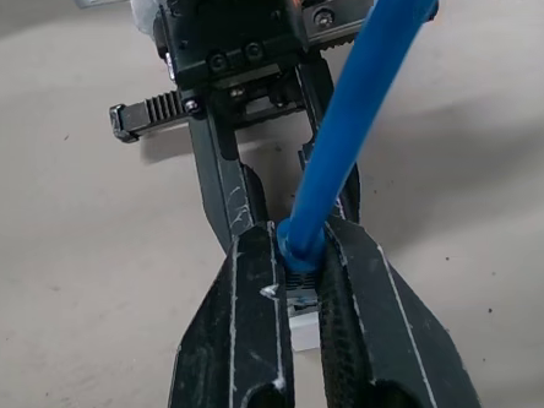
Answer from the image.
What is the distance between the camera and the spot at pixel (32,376)? Report lengths in millimetres.
151 mm.

What is the distance between the camera and the spot at pixel (311,58)? Report lengths in millimetres.
135 mm.

What is the distance between the camera and the spot at pixel (96,196)? Report lengths in millimetres.
172 mm.

What is the distance between the camera and the spot at pixel (177,148)? Report lengths in millimetres.
174 mm.

What is the distance between the camera and the spot at pixel (11,260)? Report lengths in millimetres.
166 mm.

What is the distance between the camera and the spot at pixel (273,173)? Report lengths in millimetres.
167 mm.

Find the distance between the spot at pixel (529,363) and the camera. Report lengths in millimetres.
134 mm.

